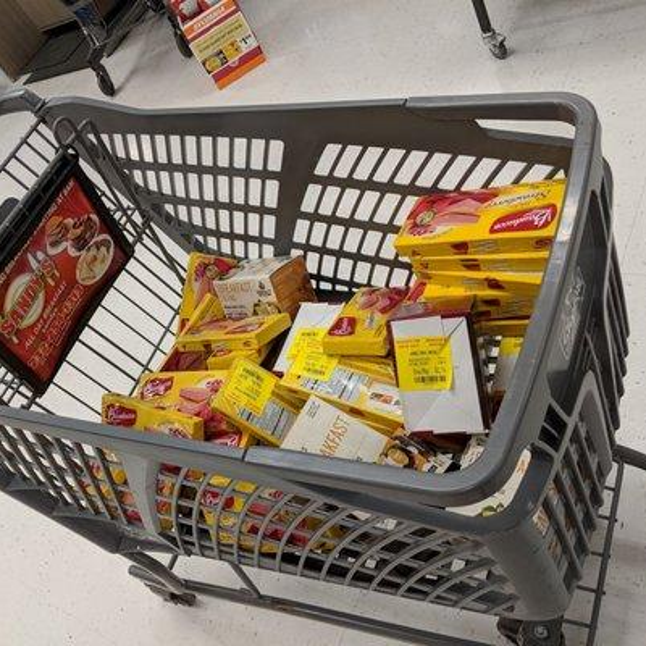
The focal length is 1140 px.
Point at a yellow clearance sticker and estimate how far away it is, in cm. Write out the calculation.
Pixel: (249, 386)
Opposite edges: (236, 360), (262, 414)
Size in pixels = sqrt((262 - 236)^2 + (414 - 360)^2) = 60 px
Actual size: about 7.5 cm
Depth = focal length * actual size / size in pixels = 1140 * 7.5 / 60 = 142.5 cm
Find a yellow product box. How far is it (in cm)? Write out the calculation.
Pixel: (483, 222)
Opposite edges: (398, 234), (561, 209)
Size in pixels = sqrt((561 - 398)^2 + (234 - 209)^2) = 165 px
Actual size: about 18.8 cm
Depth = focal length * actual size / size in pixels = 1140 * 18.8 / 165 = 129.9 cm
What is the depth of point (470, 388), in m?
1.266
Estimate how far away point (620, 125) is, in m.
1.980
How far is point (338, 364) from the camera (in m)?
1.449
